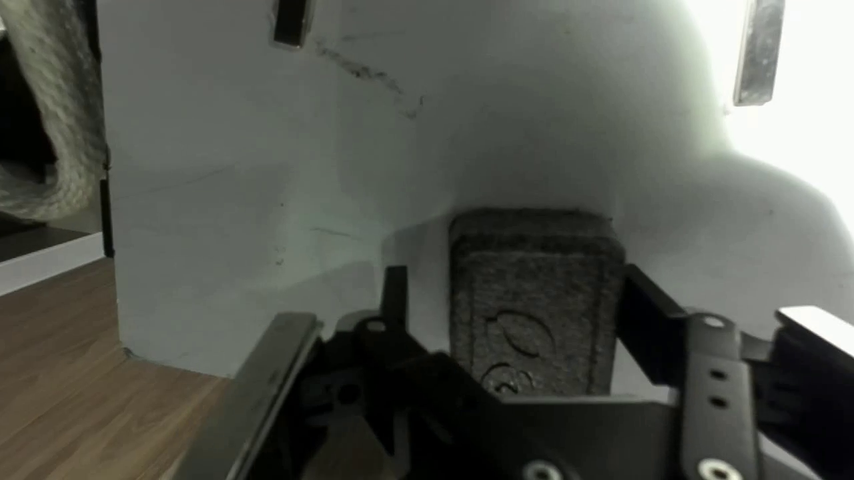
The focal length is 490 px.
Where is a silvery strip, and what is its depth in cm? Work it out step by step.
Location: (760, 56)
Opposite edges: (739, 50), (778, 56)
Size in the image = √((778 − 739)² + (56 − 50)²) = 39 px
Real size ≈ 1.1 cm
Depth = focal length × real size / size in the image = 490 × 1.1 / 39 = 13.8 cm
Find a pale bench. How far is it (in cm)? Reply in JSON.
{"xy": [233, 133], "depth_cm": 17.1}
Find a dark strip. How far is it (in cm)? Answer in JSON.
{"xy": [291, 24], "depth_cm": 15.8}
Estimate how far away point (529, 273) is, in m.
0.135
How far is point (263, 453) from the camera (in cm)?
8.0
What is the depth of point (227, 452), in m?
0.079
